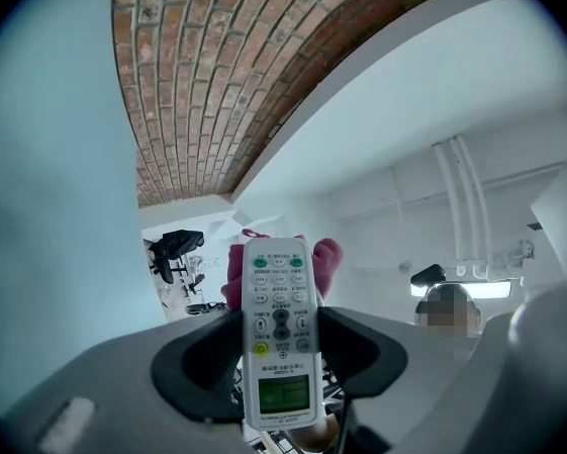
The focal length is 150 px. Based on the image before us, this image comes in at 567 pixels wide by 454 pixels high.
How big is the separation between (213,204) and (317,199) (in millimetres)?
1563

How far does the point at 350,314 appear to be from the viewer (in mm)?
86

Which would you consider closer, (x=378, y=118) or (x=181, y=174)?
(x=378, y=118)

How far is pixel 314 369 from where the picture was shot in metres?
0.08

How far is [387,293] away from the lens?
81.15 inches

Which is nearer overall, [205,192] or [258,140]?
[258,140]

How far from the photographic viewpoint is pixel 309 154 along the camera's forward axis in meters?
0.89

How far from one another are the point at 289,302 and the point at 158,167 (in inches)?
40.49

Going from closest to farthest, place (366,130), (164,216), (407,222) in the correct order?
1. (366,130)
2. (164,216)
3. (407,222)

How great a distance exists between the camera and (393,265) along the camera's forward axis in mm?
1936

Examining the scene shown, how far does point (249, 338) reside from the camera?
8.8 cm

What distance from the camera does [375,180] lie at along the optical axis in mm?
1909

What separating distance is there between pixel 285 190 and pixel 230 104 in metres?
1.15

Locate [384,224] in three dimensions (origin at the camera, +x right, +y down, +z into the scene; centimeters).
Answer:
(145.4, -3.9, 197.7)

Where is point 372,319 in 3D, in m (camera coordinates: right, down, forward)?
(0.054, 0.055, 0.076)

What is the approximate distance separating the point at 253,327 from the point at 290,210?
6.435 feet

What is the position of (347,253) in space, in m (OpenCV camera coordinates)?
(1.133, 0.461, 2.575)

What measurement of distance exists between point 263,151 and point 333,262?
99.2 cm

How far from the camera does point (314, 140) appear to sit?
0.74 metres

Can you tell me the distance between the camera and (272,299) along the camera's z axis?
99 millimetres

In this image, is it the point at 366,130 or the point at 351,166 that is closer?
the point at 366,130

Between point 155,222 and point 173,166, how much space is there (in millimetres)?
700

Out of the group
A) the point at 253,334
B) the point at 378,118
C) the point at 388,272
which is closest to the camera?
the point at 253,334
